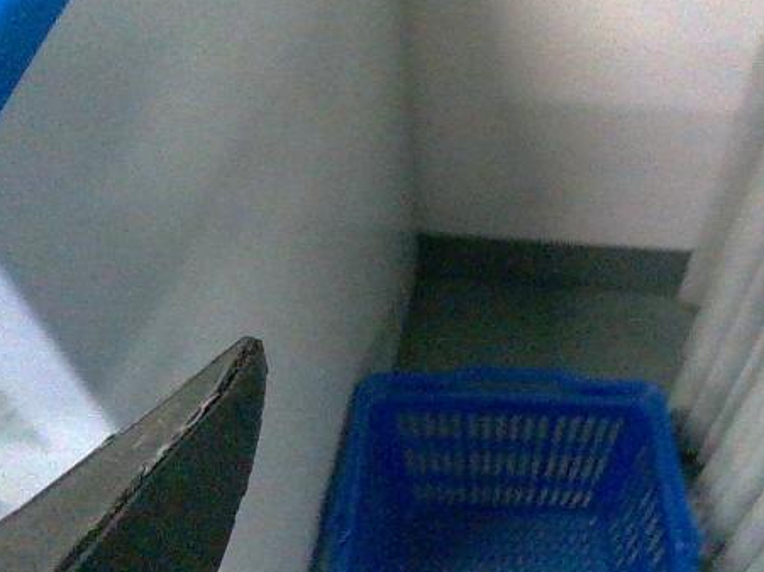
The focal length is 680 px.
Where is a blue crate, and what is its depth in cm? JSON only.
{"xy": [498, 488], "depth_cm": 77.7}
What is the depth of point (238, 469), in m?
0.09
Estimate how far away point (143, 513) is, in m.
0.07
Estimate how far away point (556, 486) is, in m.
0.77
